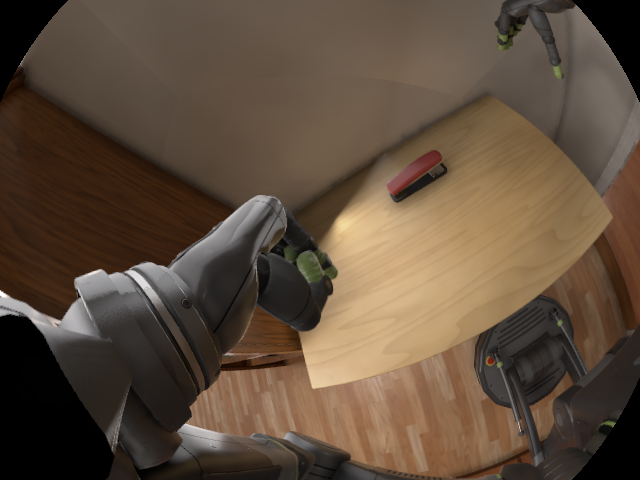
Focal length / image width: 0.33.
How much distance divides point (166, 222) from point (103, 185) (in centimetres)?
15.6

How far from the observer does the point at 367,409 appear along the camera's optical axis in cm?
96.6

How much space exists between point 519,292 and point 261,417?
2.007 metres

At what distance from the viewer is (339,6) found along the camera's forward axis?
19.8cm

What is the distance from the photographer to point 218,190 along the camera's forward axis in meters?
0.479

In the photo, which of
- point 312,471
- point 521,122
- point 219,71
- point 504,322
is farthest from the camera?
point 504,322

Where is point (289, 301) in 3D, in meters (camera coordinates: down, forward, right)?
(0.031, 0.102, -0.015)

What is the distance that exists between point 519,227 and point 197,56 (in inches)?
25.87

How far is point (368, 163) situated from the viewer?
53.1 centimetres

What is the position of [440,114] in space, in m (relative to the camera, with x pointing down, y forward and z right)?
(-0.336, 0.426, 0.322)

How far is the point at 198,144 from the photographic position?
364 millimetres

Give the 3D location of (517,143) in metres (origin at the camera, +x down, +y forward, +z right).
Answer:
(-0.225, 0.296, 0.460)

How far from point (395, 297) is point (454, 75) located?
1.808 feet

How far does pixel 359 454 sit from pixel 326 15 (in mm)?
1895

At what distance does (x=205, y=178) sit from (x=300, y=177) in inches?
9.45

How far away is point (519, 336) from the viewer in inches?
20.65

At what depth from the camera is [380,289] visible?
39.7 centimetres

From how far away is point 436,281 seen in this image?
0.339m

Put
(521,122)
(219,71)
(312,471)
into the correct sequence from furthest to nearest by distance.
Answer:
(521,122) → (219,71) → (312,471)

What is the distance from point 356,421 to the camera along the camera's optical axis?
96.0cm

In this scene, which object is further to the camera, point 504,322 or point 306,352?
point 504,322

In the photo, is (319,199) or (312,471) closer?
(312,471)
